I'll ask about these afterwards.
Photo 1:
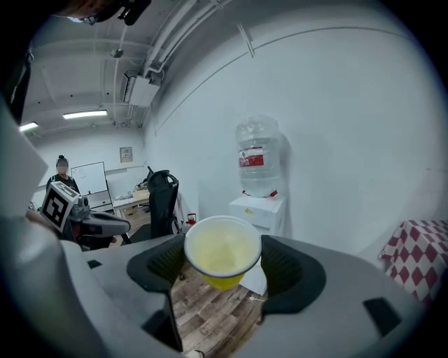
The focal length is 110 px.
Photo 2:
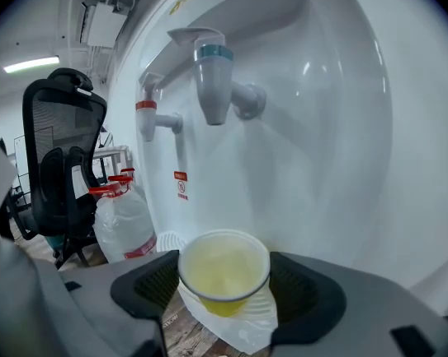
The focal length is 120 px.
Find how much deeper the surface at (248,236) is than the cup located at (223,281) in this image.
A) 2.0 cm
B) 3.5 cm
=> A
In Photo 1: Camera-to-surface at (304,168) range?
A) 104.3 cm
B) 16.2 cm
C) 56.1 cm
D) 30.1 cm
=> C
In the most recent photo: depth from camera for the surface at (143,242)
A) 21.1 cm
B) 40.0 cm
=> B
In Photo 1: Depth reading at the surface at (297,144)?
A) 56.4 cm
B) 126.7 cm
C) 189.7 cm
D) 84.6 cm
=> A
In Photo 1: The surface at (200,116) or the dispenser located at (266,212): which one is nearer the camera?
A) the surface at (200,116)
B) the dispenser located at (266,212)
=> B
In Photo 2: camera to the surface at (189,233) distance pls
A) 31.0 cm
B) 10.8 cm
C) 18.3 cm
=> C
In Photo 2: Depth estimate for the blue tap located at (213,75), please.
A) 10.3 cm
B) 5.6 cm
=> B
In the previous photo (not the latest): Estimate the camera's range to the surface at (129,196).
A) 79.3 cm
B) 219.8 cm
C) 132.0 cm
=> C
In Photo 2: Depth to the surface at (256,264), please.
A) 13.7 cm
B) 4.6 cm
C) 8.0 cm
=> C
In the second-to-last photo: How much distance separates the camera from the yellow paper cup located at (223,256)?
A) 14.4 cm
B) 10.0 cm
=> B
